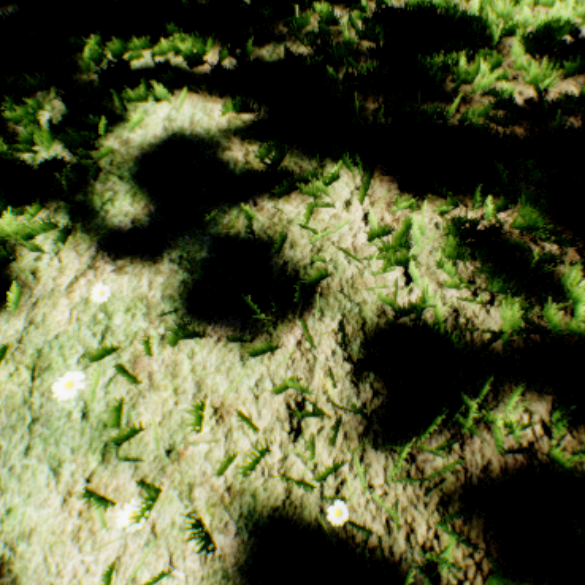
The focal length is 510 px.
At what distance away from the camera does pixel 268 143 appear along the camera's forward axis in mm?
1870

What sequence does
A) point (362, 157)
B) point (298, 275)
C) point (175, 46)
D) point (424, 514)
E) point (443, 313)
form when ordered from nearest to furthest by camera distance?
1. point (424, 514)
2. point (443, 313)
3. point (298, 275)
4. point (362, 157)
5. point (175, 46)

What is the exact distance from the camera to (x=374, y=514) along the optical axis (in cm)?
137

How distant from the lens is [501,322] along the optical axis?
57.5 inches

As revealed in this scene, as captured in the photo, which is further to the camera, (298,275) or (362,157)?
(362,157)

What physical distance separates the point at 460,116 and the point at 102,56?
1.68 m

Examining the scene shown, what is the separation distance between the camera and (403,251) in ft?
5.06

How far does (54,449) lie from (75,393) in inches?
6.4

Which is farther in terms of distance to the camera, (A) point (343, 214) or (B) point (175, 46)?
(B) point (175, 46)

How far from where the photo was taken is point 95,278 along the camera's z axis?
183cm

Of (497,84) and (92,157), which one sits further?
(92,157)

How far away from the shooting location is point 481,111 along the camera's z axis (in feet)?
5.81

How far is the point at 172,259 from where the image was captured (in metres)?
1.79

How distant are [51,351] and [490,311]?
138cm

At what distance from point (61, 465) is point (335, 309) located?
888 millimetres

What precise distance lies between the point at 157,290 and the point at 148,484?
0.59 metres

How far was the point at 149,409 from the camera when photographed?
1.60 metres

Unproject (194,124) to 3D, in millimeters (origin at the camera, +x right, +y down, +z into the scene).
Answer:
(-397, -696, 2065)

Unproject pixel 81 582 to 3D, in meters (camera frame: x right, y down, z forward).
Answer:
(-0.52, 0.72, 1.46)

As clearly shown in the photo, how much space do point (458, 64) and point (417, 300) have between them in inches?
42.9

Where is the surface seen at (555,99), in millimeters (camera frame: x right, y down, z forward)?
(964, -708, 1691)

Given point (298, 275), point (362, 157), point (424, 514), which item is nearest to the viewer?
point (424, 514)

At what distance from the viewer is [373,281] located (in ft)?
5.31
